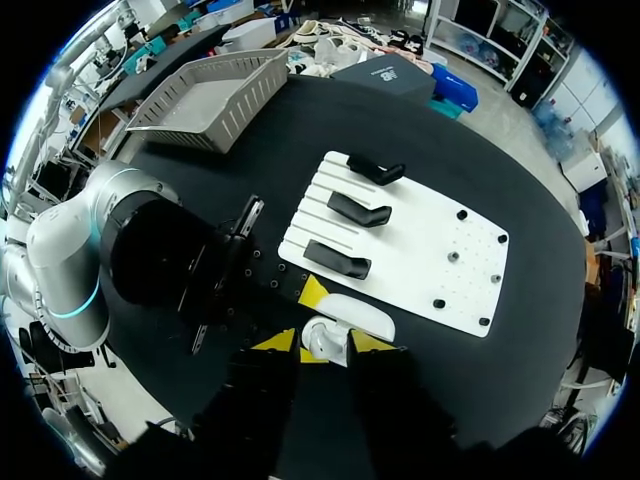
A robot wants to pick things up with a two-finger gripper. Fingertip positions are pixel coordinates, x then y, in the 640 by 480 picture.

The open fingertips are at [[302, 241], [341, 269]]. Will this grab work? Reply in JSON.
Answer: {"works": false, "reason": "finger_hits_object"}

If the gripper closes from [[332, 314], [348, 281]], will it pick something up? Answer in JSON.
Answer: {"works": false, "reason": "finger_hits_object"}

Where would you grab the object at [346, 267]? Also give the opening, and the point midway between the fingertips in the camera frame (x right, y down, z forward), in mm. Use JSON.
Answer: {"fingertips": [[329, 279], [344, 244]], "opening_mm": 42, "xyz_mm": [14, 12, 231]}

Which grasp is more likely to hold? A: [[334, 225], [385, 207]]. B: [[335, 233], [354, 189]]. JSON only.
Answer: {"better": "B", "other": "slips"}

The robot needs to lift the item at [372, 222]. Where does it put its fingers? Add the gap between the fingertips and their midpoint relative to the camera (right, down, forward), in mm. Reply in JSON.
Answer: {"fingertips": [[350, 231], [362, 200]], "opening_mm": 42, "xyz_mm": [38, -41, 240]}

